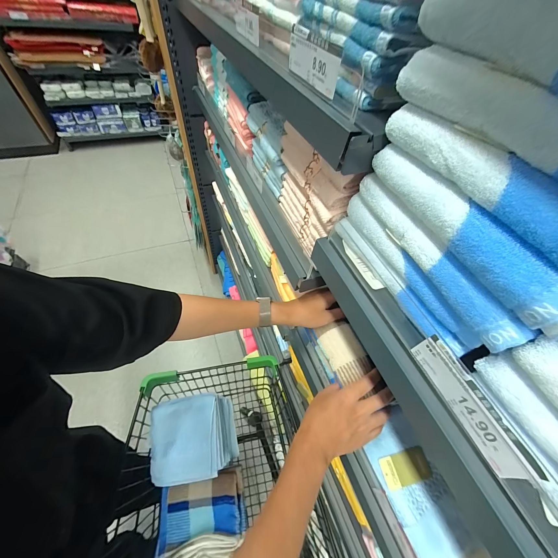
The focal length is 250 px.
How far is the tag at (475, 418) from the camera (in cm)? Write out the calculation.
Edges: (414, 346), (533, 481)
Physical size ≈ 13.7 cm
Size in pixels = √((533 - 414)² + (481 - 346)²) = 180 px
Depth = focal length × physical size / size in pixels = 250 × 13.7 / 180 = 19.0 cm
